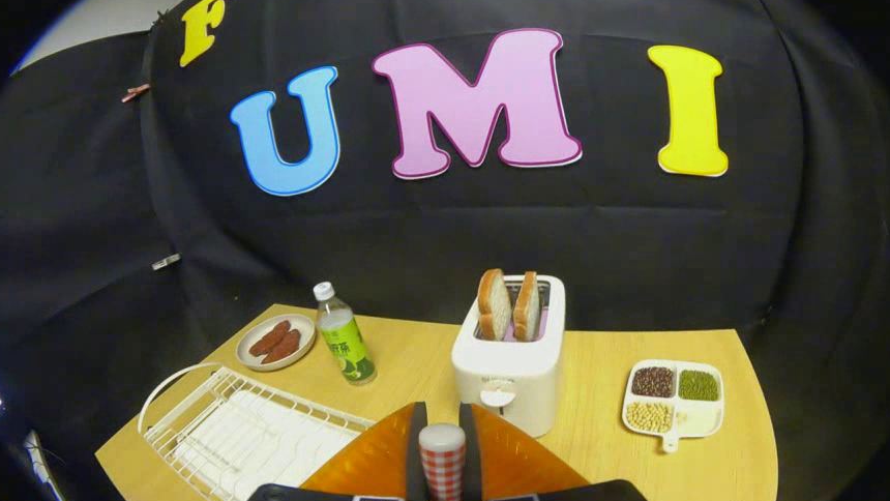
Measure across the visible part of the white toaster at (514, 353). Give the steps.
True size ≈ 11.7 cm
Edges: (452, 351), (560, 356)
Apparent size = sqrt((560 - 452)^2 + (356 - 351)^2) = 108 px
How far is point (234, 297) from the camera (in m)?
1.003
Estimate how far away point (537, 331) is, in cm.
38.2
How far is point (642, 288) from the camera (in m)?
0.621
